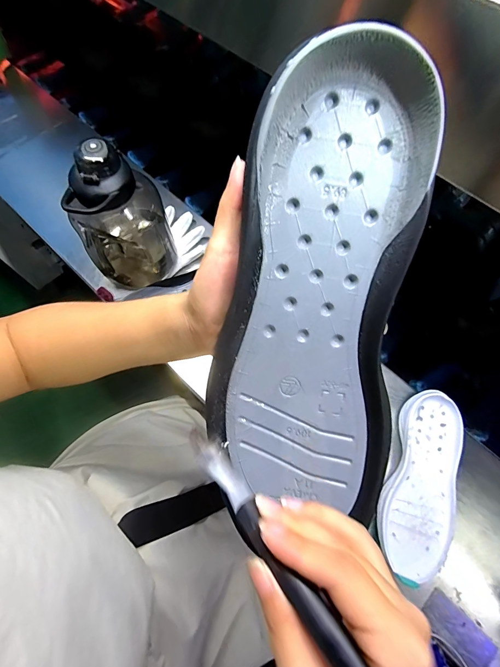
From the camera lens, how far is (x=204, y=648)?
0.31 meters

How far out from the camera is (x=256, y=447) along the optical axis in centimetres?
23.2

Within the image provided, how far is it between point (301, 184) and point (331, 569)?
194 mm

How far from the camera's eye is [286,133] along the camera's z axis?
187 millimetres

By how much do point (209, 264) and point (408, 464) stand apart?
0.40 m

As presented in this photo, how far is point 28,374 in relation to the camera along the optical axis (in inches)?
11.01

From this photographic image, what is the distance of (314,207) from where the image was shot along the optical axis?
0.641 feet

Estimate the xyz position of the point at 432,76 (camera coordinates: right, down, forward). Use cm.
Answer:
(8.8, -12.4, 16.2)

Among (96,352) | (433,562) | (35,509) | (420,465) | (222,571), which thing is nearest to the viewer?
(35,509)

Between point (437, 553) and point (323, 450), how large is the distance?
0.32m

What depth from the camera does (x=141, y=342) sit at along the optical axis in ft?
0.83

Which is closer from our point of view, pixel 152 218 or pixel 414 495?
pixel 414 495

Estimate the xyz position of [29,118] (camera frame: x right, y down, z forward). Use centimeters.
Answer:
(-49.2, -47.9, 74.5)

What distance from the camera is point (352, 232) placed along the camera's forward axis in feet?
0.65

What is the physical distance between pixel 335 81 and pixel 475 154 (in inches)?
15.33

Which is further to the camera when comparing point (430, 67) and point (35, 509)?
point (35, 509)

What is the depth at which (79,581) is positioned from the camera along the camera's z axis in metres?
0.20

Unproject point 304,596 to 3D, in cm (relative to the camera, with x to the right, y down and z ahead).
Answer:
(2.4, 11.6, 14.8)

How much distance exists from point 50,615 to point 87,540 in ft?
0.21

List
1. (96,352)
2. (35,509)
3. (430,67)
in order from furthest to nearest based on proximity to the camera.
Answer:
(96,352) → (35,509) → (430,67)

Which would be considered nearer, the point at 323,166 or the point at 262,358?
the point at 323,166

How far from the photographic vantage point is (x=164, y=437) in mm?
457

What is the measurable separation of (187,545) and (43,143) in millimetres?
810
